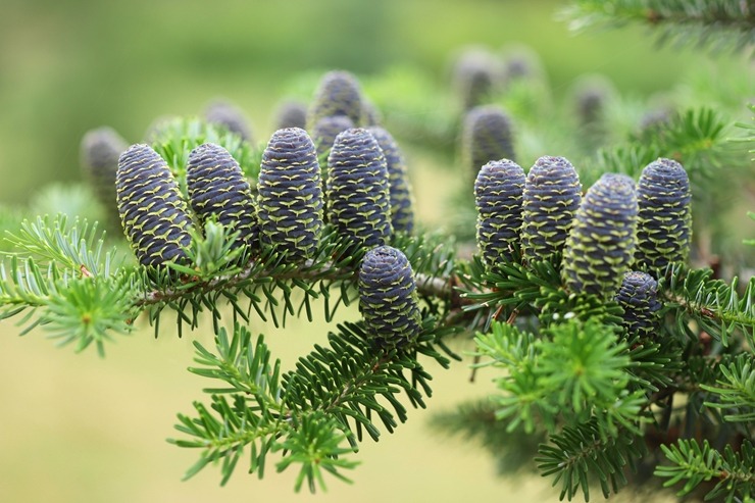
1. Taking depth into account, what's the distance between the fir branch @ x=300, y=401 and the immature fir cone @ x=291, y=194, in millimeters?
84
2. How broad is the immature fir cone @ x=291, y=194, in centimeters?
2.6
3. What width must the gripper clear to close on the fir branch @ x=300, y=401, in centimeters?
6.1
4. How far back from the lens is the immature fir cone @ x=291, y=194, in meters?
0.438
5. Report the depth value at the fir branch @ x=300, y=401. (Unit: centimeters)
42.2
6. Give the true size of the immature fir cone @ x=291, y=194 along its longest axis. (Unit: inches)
2.2
